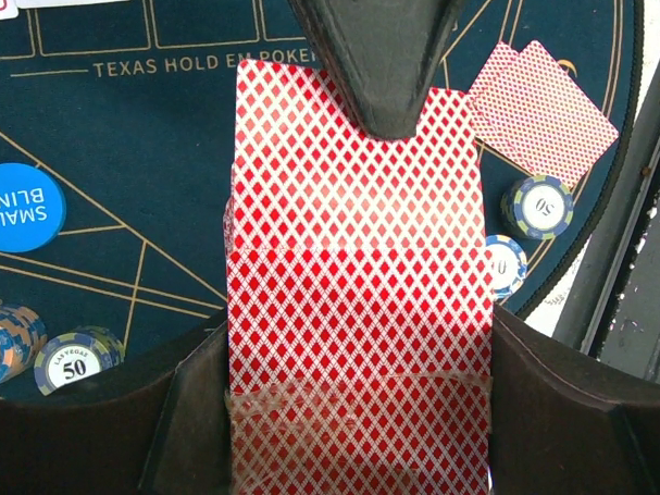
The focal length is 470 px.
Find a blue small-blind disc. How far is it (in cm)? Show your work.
Location: (12, 198)
Edges: (14, 163), (14, 251)
Apparent size = 251 − 163 = 88 px
Physical size ≈ 4.9 cm
Distance = focal length × physical size ÷ apparent size = 470 × 4.9 ÷ 88 = 26.2 cm
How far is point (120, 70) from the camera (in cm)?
27.1
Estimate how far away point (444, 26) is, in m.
0.106
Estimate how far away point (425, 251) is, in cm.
10.9
